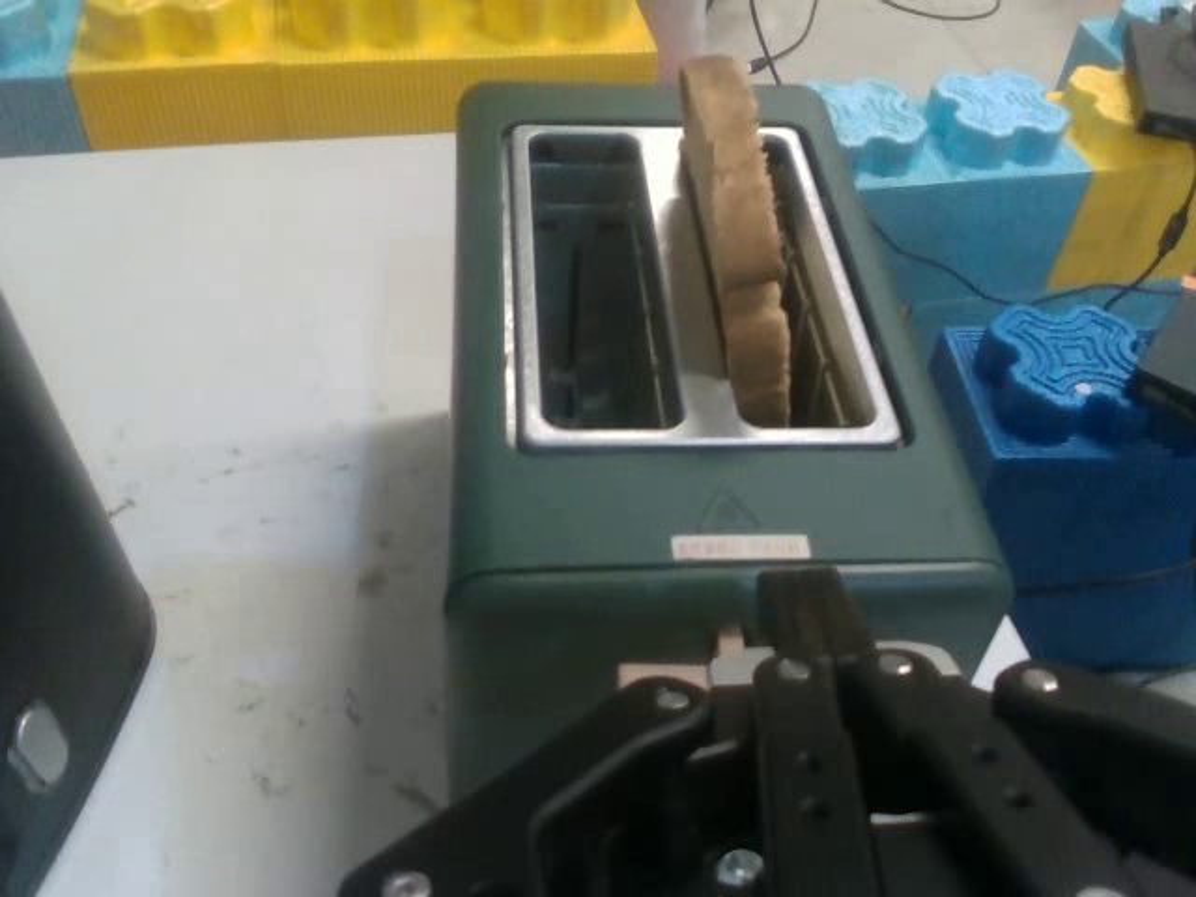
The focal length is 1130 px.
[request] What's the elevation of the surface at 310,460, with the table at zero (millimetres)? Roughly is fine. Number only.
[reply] 0
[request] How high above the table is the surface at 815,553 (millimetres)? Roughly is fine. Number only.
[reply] 156
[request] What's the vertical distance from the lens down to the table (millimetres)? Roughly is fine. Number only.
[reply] 346
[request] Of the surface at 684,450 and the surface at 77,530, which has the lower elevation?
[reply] surface at 77,530
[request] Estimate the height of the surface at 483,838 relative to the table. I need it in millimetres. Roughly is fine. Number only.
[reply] 239
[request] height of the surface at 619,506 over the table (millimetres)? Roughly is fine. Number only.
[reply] 156
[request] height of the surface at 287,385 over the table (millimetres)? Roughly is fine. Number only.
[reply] 0
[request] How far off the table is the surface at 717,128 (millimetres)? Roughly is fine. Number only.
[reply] 203
